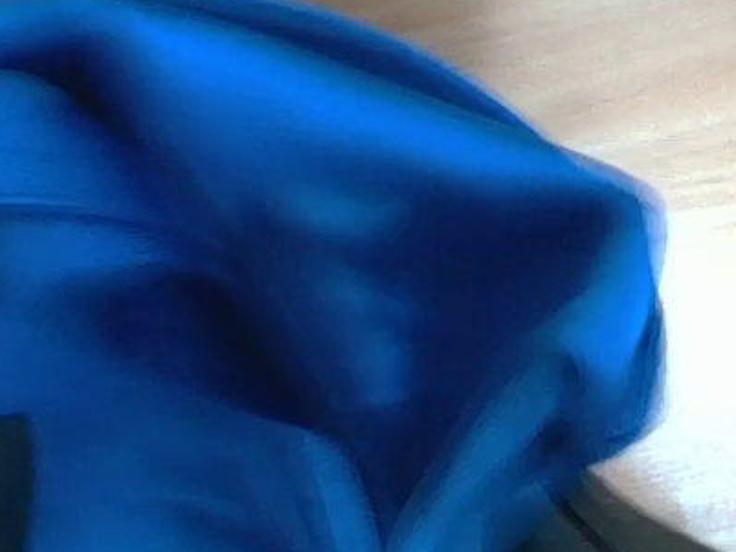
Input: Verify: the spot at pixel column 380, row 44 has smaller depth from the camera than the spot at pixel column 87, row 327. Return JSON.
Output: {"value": true}
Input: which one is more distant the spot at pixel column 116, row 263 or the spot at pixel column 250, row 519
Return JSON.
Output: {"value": "spot at pixel column 250, row 519"}
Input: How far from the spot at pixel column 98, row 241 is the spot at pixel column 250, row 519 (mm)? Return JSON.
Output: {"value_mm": 57}
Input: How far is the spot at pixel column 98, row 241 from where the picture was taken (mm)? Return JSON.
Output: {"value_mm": 168}
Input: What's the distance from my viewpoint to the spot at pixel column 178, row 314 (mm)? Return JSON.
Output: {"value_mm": 176}
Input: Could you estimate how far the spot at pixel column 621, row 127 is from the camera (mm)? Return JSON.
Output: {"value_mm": 167}
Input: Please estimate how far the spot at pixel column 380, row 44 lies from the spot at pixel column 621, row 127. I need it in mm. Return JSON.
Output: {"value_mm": 37}
